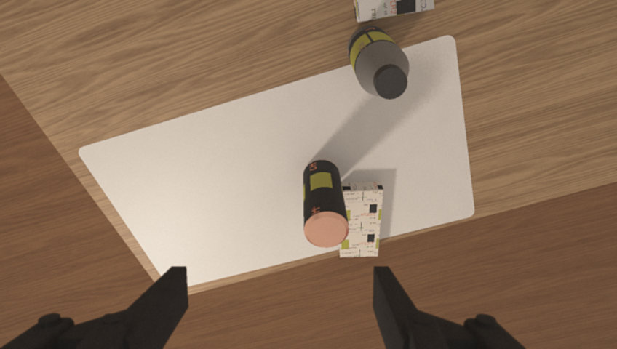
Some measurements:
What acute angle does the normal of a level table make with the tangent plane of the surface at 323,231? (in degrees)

90

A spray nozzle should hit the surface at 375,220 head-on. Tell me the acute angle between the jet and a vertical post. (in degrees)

0

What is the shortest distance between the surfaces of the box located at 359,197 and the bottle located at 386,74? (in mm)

165

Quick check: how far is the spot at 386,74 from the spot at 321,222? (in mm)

181

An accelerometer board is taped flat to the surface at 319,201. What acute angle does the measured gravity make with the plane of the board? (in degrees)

0

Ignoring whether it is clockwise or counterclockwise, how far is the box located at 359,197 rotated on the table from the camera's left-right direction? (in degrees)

89

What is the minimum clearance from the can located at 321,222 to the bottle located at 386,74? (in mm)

134

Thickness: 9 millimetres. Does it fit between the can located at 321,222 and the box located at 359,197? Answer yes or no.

no

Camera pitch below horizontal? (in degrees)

60

